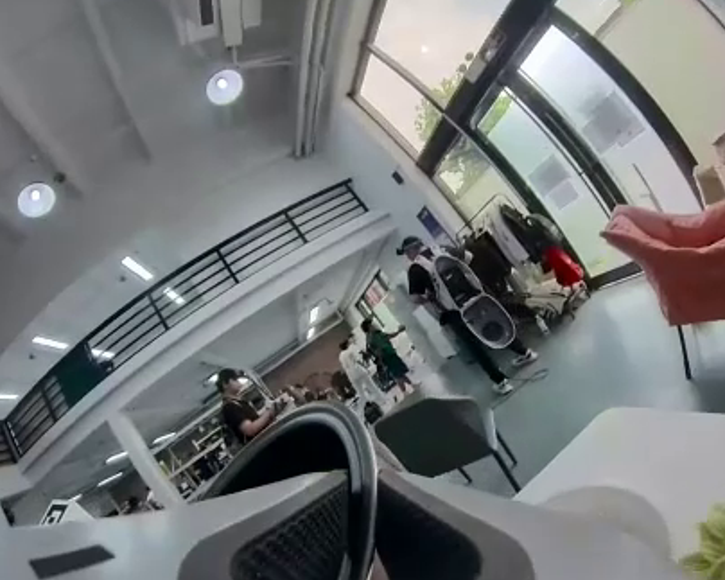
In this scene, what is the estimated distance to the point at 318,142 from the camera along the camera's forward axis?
5.121 meters

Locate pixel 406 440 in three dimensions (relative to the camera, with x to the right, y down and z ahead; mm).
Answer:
(177, 593, 959)

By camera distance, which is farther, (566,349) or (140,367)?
(140,367)

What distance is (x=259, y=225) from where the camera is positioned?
4.373 metres

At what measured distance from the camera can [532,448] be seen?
4.104 feet

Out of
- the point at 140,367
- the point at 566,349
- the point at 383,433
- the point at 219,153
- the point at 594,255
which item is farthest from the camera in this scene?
the point at 219,153

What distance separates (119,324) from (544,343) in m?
5.829

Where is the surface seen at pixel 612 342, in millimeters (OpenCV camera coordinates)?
(1852, 309, 1556)

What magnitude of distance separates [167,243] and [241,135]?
8.130 feet

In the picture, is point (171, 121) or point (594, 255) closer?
point (594, 255)

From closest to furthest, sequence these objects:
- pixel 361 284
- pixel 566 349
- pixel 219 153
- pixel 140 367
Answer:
pixel 566 349 → pixel 140 367 → pixel 219 153 → pixel 361 284

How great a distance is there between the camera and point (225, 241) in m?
4.152

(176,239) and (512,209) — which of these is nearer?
(512,209)

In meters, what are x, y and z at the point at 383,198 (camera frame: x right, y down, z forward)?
(0.339, -1.531, 4.511)

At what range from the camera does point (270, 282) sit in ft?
12.727

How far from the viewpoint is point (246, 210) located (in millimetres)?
4497

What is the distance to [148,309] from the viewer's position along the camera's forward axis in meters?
3.638

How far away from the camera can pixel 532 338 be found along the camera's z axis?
2.651 metres

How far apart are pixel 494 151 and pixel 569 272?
158.6cm

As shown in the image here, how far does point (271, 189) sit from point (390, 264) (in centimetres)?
263.0

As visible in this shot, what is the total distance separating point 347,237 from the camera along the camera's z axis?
172.37 inches

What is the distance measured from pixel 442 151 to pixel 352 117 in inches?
63.92

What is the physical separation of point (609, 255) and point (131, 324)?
20.861 ft
